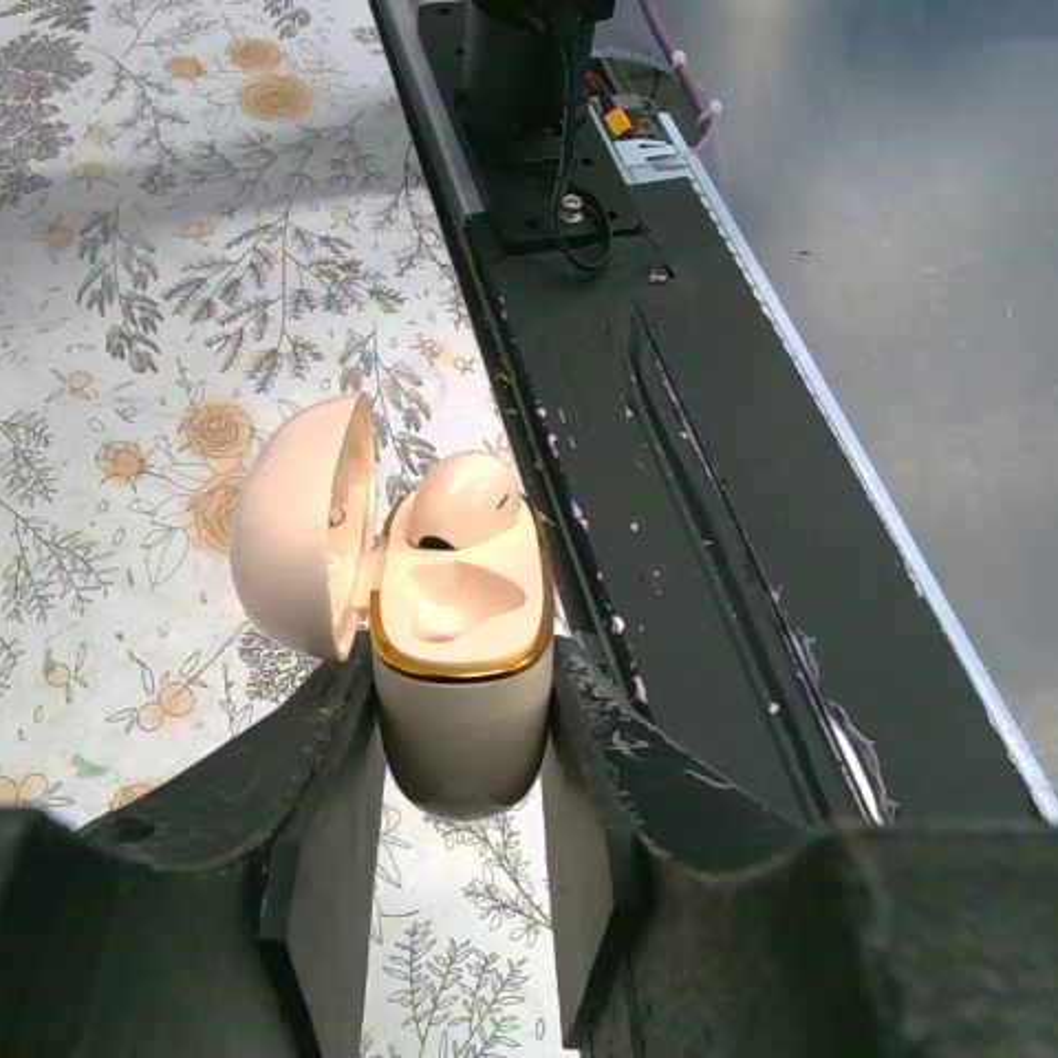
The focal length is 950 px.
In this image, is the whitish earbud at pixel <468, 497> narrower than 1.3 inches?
Yes
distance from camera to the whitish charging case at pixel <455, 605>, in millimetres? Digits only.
118
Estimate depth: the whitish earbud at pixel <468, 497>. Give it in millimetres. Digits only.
132
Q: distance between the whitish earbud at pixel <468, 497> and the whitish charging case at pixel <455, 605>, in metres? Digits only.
0.02
